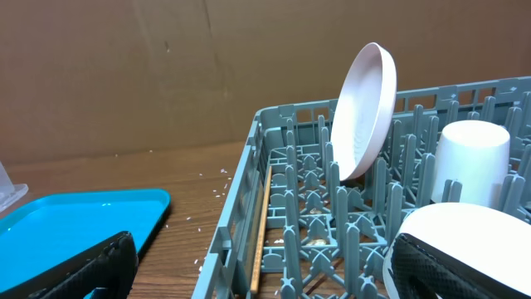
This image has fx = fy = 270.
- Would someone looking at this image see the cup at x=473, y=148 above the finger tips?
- Yes
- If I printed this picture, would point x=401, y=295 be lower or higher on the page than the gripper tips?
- Lower
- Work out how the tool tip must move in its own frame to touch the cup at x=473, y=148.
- Right by 8.1 in, down by 1.5 in and forward by 6.7 in
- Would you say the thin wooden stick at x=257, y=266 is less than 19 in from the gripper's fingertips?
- Yes
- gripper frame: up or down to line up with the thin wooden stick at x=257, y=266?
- Down
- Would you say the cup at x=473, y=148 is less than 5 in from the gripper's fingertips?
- No
